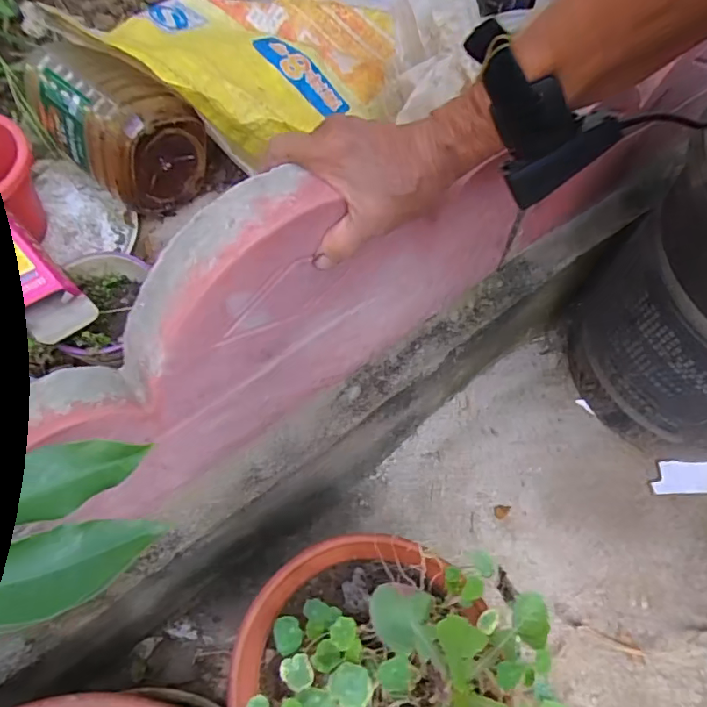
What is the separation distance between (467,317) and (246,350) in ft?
0.933

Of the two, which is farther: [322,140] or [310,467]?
[310,467]

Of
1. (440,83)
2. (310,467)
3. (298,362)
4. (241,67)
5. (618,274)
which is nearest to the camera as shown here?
(298,362)

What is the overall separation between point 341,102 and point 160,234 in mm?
355

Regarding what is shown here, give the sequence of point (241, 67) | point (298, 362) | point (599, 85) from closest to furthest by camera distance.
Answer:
point (599, 85) → point (298, 362) → point (241, 67)

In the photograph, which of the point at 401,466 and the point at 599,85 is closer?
the point at 599,85

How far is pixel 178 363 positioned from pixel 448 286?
297mm

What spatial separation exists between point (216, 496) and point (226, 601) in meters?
0.164

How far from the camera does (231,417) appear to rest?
1.423ft

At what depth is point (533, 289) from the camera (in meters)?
0.609

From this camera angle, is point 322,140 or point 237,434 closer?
point 322,140

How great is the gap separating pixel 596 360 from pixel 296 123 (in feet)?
1.656

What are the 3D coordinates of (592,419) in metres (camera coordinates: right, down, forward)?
(0.306, 0.085, 0.685)

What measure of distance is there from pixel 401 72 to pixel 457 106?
1.787 ft

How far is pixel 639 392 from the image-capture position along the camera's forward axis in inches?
23.26

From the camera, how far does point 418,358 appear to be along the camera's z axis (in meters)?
0.553

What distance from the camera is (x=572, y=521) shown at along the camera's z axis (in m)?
0.629

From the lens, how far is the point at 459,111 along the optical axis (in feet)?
1.014

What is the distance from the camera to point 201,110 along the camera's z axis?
0.722 metres

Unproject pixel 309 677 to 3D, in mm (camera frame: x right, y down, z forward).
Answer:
(-31, 225, 371)

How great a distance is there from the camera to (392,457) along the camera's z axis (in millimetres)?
643

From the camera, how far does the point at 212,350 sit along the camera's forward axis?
348 millimetres

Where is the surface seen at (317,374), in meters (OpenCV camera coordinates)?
(-0.032, 0.019, 0.487)
